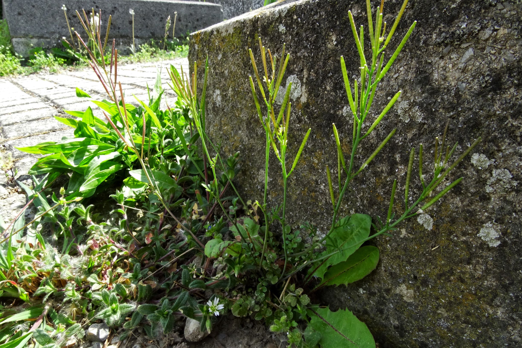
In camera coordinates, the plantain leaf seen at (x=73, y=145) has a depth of 38.7 cm.
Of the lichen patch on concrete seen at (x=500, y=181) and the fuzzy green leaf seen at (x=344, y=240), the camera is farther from the fuzzy green leaf.
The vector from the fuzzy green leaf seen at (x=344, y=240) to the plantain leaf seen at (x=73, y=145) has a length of 28.2 cm.
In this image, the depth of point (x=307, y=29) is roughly 25.6 cm.
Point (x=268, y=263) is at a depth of 26.5 cm.
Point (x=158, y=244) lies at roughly 31.0 cm from the camera.
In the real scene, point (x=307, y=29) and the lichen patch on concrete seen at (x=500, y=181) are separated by 14.4 cm, point to point.
